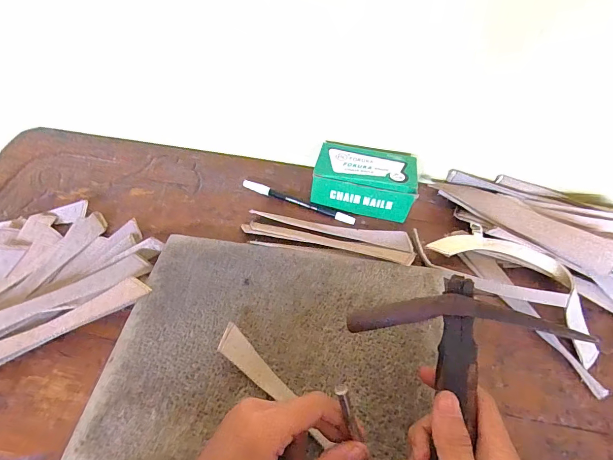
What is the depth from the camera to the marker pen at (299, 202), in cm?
44.4
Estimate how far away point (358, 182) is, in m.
0.418
